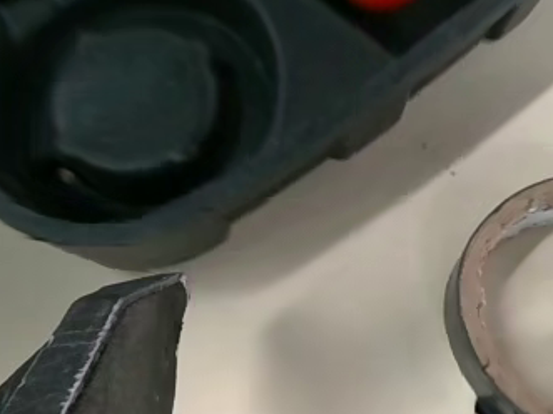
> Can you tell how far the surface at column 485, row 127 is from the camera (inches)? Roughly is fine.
approximately 5 inches
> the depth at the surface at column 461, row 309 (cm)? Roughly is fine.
approximately 11 centimeters
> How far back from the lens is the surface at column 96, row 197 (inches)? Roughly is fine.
approximately 5 inches
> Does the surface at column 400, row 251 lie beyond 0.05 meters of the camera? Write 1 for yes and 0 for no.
1
